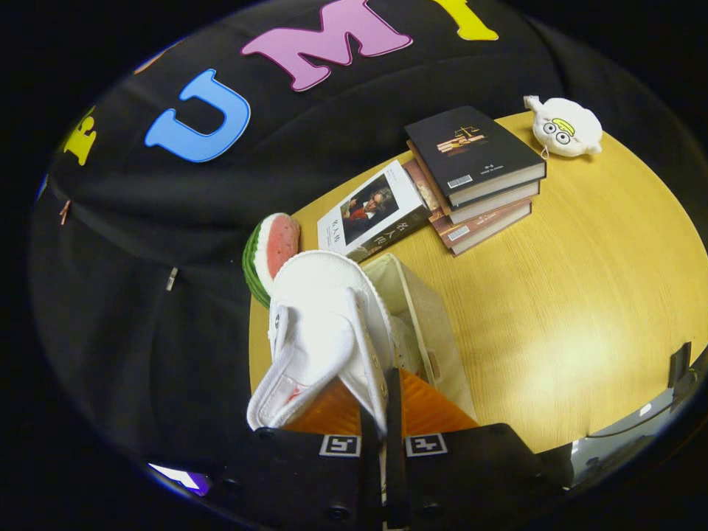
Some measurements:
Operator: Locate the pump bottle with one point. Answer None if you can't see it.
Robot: None
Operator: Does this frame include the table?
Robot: yes
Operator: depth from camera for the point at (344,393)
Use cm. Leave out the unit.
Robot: 10.4
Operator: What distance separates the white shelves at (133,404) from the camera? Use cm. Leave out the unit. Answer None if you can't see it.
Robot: None
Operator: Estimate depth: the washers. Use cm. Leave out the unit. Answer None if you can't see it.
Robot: None
